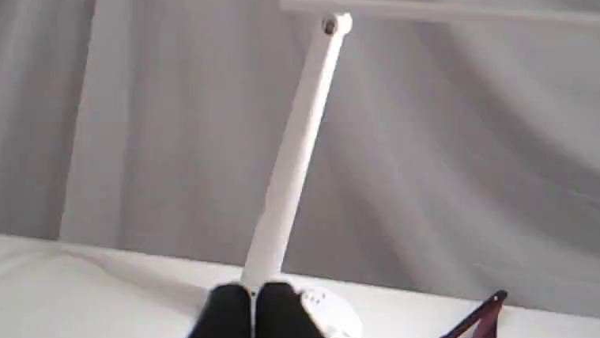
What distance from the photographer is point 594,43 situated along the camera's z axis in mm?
1600

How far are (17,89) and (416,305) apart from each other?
3.296ft

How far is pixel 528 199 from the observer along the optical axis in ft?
5.50

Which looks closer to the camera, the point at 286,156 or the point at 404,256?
the point at 286,156

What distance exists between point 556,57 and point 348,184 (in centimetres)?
52.2

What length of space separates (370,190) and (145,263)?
3.069ft

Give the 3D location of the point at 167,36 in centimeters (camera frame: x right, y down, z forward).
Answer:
(-27.0, -26.9, 143.3)

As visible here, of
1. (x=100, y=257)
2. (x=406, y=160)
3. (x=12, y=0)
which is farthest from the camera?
(x=406, y=160)

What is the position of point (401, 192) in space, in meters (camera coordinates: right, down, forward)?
(0.231, 0.054, 1.645)

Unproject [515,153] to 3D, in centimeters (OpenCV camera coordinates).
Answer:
(48.1, -3.6, 164.5)

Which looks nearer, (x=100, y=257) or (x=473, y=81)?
(x=100, y=257)

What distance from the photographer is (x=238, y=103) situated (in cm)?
148.8

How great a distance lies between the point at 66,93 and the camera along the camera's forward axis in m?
1.45

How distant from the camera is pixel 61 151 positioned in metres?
1.48

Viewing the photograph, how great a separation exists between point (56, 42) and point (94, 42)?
0.251 ft

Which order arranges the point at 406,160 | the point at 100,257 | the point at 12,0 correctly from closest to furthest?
1. the point at 100,257
2. the point at 12,0
3. the point at 406,160

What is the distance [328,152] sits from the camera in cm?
159.4

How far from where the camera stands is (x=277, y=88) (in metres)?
1.48

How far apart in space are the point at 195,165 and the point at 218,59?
0.775 ft

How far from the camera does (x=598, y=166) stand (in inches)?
65.53

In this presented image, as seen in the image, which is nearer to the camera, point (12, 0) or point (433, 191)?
point (12, 0)

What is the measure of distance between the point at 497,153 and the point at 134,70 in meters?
0.82

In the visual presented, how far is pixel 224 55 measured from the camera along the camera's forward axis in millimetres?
1453
